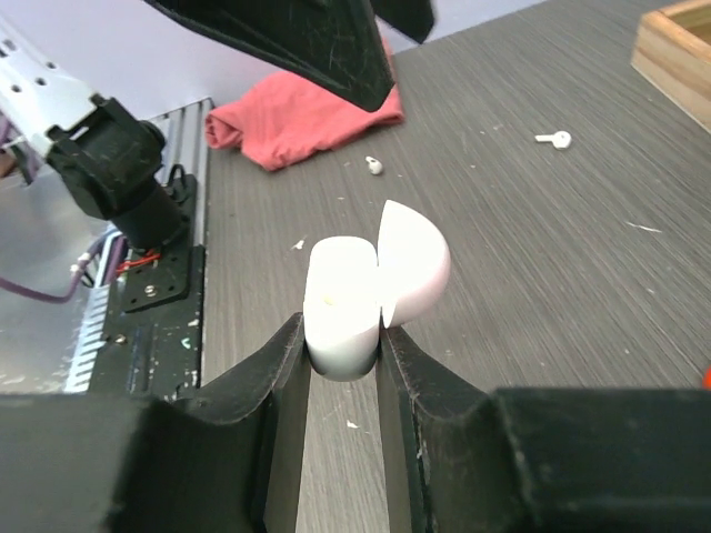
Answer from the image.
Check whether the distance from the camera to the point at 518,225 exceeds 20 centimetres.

yes

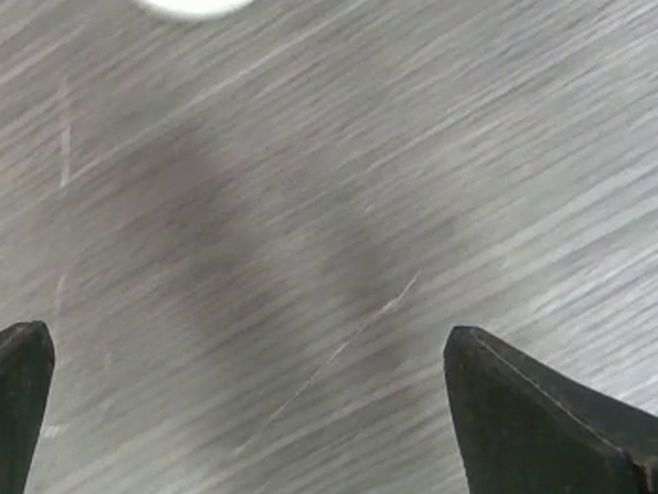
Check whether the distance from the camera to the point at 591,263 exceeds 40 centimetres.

no

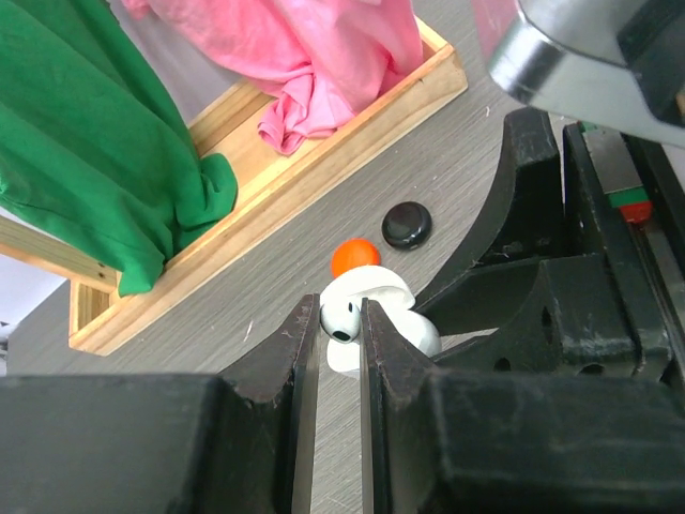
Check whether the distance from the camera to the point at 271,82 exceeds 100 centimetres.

no

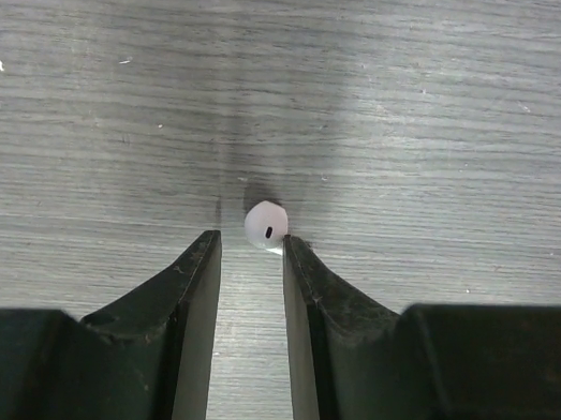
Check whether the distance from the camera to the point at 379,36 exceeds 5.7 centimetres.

yes

